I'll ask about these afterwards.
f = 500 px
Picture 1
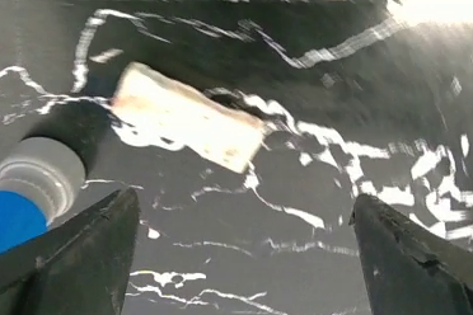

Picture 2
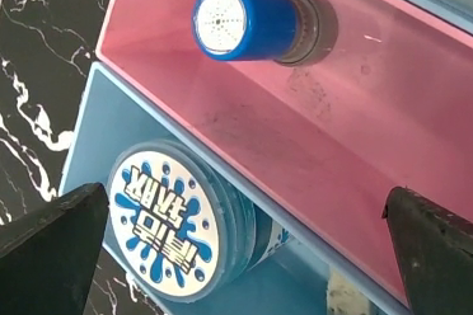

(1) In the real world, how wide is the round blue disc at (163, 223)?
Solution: Approximately 6.5 cm
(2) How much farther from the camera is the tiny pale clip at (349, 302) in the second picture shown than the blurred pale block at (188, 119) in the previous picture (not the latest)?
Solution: 3.2 cm
